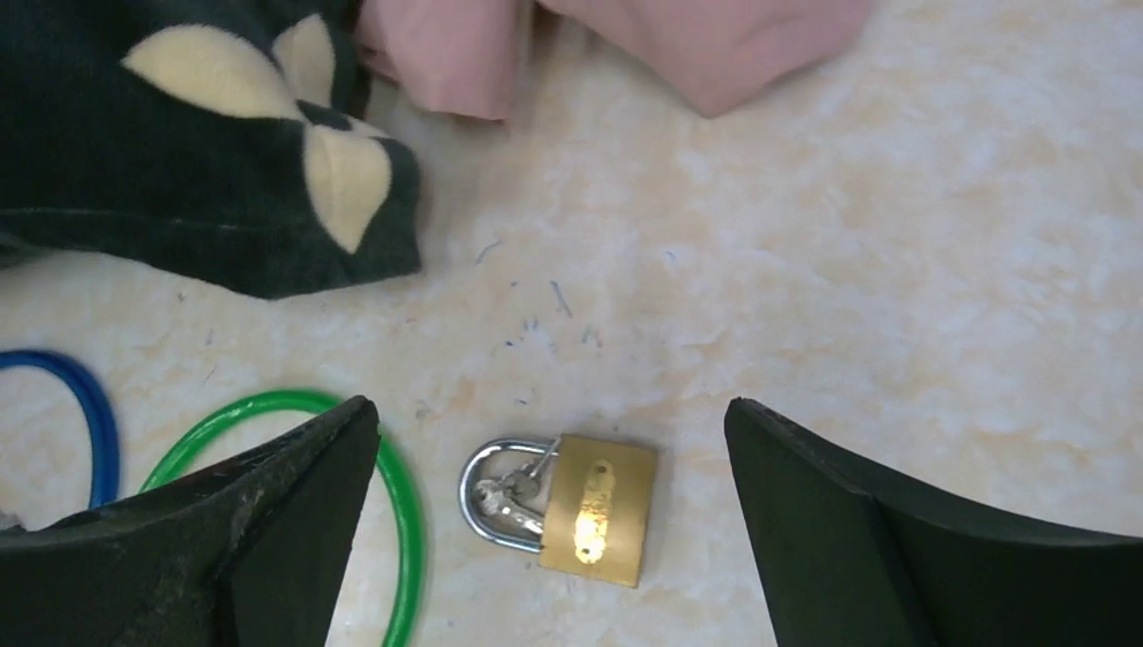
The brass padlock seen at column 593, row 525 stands 1.8 cm high.
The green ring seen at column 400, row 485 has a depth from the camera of 31.3 cm.
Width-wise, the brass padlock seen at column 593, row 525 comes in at 6.4 cm.
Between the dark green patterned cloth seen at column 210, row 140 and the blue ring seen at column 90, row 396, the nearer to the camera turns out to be the dark green patterned cloth.
